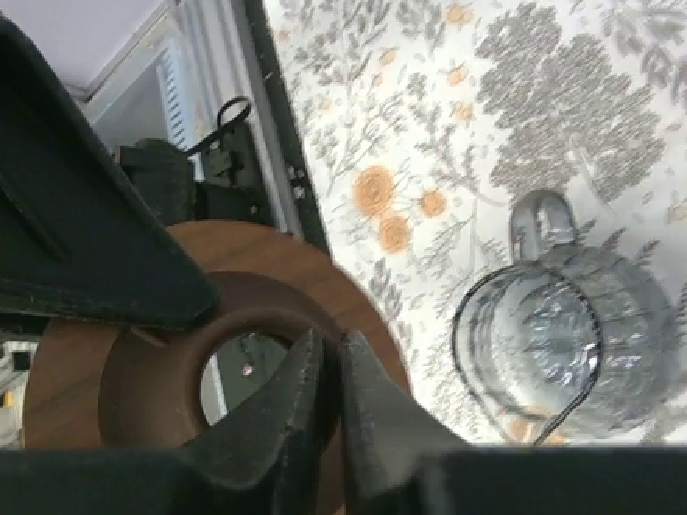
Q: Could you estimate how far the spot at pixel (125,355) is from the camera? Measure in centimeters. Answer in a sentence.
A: The spot at pixel (125,355) lies at roughly 14.0 centimeters from the camera.
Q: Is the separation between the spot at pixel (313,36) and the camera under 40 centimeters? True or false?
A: False
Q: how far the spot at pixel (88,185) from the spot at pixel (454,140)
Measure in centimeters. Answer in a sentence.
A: The spot at pixel (454,140) lies at a distance from the spot at pixel (88,185) of about 33.4 centimeters.
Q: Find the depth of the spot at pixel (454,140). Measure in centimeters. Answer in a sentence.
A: The camera is separated from the spot at pixel (454,140) by 43.9 centimeters.
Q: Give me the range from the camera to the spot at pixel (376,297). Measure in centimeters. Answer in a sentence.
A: The depth of the spot at pixel (376,297) is 46.8 centimeters.
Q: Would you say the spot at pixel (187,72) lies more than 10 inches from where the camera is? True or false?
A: True
